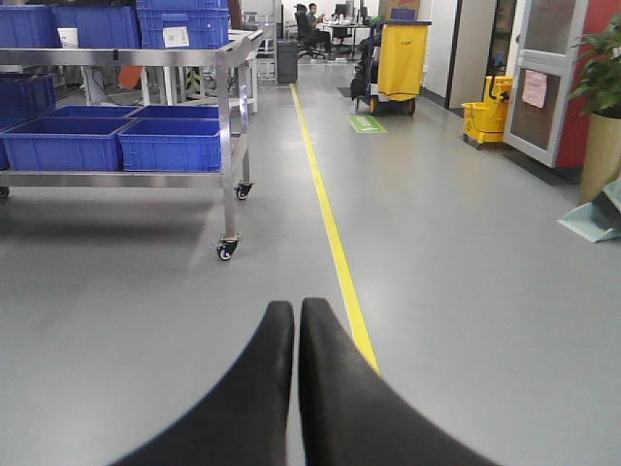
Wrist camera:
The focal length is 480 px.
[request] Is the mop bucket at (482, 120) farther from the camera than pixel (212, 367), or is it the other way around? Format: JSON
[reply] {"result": "mop bucket at (482, 120)"}
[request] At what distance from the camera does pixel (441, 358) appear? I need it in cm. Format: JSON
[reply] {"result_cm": 157.9}
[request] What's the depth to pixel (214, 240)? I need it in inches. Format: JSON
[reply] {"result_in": 91.8}
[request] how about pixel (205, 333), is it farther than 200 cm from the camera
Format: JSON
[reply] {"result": false}
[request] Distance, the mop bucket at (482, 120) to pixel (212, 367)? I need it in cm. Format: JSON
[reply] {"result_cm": 316.0}
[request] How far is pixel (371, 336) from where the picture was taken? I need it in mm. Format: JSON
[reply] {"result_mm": 1675}
